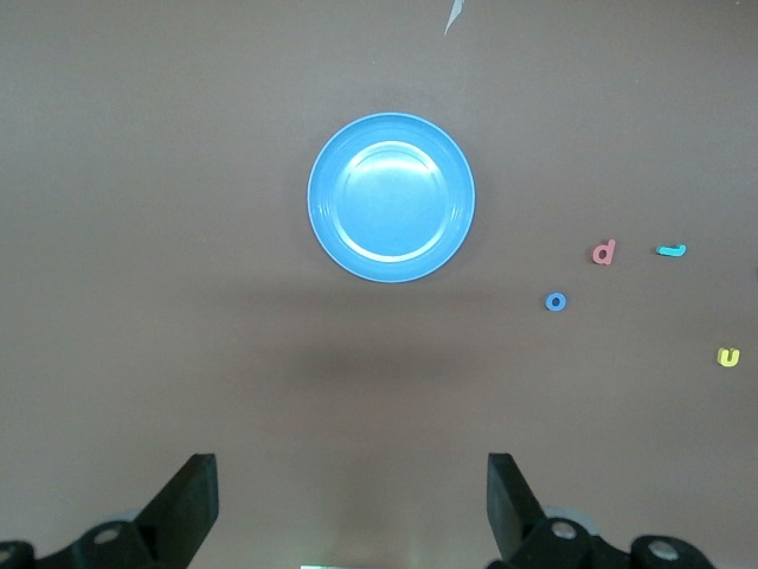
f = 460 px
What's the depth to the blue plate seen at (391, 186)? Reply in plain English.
From where the picture was taken, the blue plate seen at (391, 186) is about 22.0in away.

